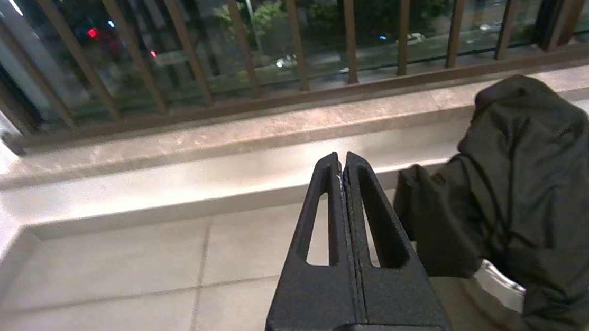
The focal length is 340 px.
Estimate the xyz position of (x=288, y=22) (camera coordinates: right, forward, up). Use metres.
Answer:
(-0.010, 0.815, 0.331)

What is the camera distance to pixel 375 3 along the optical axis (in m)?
0.800

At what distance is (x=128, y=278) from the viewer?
0.966m

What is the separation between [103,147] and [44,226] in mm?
364

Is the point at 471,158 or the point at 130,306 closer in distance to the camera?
the point at 471,158

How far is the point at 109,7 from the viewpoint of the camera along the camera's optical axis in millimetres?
756

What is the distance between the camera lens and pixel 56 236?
1114mm

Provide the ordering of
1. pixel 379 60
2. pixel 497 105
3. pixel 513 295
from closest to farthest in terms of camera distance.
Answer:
pixel 513 295
pixel 497 105
pixel 379 60

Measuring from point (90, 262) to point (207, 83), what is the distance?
63.2 centimetres

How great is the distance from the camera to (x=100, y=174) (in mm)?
937

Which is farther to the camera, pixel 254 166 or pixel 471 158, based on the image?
pixel 254 166

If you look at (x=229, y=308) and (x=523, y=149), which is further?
(x=229, y=308)

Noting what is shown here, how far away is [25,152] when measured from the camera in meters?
0.992

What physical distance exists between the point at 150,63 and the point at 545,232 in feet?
2.884

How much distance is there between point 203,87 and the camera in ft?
2.918

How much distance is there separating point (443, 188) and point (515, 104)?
10.50 inches

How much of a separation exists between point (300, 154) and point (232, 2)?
1.305 ft

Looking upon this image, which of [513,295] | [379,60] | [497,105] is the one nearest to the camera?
[513,295]

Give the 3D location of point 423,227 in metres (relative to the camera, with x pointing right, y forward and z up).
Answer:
(0.210, 0.549, -0.100)

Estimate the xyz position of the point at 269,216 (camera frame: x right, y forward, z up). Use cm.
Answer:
(-6.8, 103.0, -15.0)

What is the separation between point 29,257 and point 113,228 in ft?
0.853

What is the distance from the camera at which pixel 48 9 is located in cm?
76.2

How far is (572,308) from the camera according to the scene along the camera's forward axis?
40.8 cm
